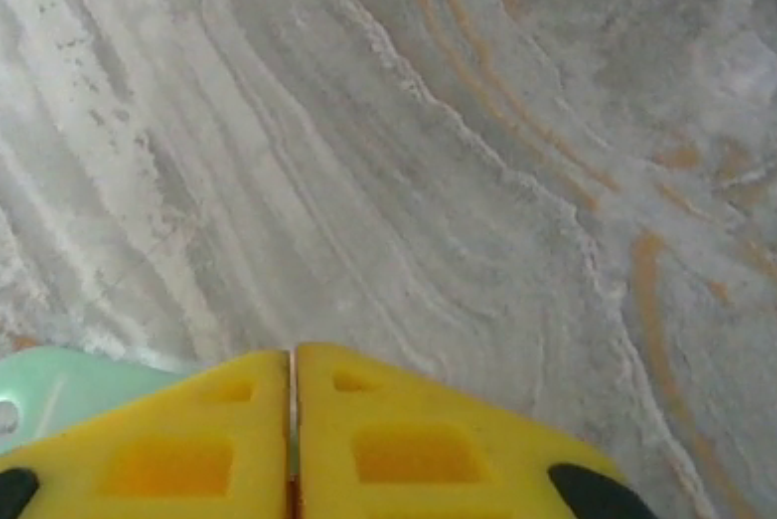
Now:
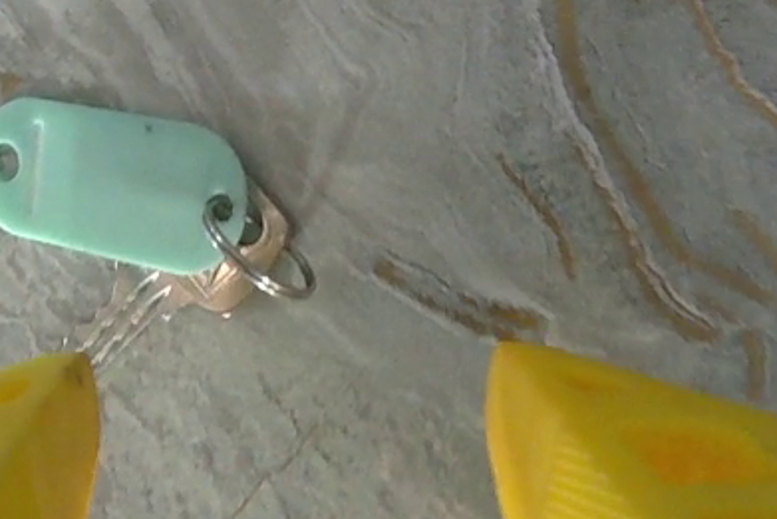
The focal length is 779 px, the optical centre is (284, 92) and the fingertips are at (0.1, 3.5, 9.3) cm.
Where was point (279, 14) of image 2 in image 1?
[337, 294]
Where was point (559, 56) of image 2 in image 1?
[646, 362]
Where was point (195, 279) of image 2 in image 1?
out of view
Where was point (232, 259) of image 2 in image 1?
out of view
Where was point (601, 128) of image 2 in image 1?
[697, 446]
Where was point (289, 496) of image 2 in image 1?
out of view
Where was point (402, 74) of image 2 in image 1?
[474, 370]
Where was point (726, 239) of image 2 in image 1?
out of view
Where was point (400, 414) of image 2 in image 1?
out of view
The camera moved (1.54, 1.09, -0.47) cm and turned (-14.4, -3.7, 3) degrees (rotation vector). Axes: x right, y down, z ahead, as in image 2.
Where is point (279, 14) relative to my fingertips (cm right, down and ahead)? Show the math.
Match in image 1: (337, 294)
Lens distortion: small
Without the rotation = (337, 294) rotated by (14.4, 3.7, -3) degrees = (391, 90)
Disparity in x = 391 − 279 = 112 px
Pixels from centre = 391 − 284 = 107 px
Depth = (focal length × move right − pixels from centre × move ahead) ÷ disparity = (779 × 1.54 − 107 × (-0.47)) ÷ 112 = (1199.66 − (-50.29)) ÷ 112 = 1249.95 ÷ 112 = 11.2 cm
Right of the camera = (x − centre x) × depth ÷ focal length = (279 − 284) × 11.2 ÷ 779 = -0.1 cm
Down from the camera = (y − centre y) × depth ÷ focal length = (14 − 92) × 11.2 ÷ 779 = -1.1 cm
Offset = (right, down, depth) − fingertips = (-0.1, -1.1, 11.2) − (0.1, 3.5, 9.3) = (-0.2, -4.6, 1.9) cm
Would the fingertips close on that exact spot? no
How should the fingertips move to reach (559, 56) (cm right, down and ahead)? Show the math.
Match in image 1: (646, 362)
Lens distortion: small
Without the rotation = (646, 362) rotated by (14.4, 3.7, -3) degrees = (698, 142)
Disparity in x = 698 − 559 = 139 px
Pixels from centre = 698 − 284 = 414 px
Depth = (focal length × move right − pixels from centre × move ahead) ÷ disparity = (779 × 1.54 − 414 × (-0.47)) ÷ 139 = (1199.66 − (-194.58)) ÷ 139 = 1394.24 ÷ 139 = 10.0 cm
Right of the camera = (x − centre x) × depth ÷ focal length = (559 − 284) × 10.0 ÷ 779 = 3.5 cm
Down from the camera = (y − centre y) × depth ÷ focal length = (56 − 92) × 10.0 ÷ 779 = -0.5 cm
Offset = (right, down, depth) − fingertips = (3.5, -0.5, 10.0) − (0.1, 3.5, 9.3) = (3.4, -4.0, 0.7) cm
Would the fingertips close on that exact spot? no
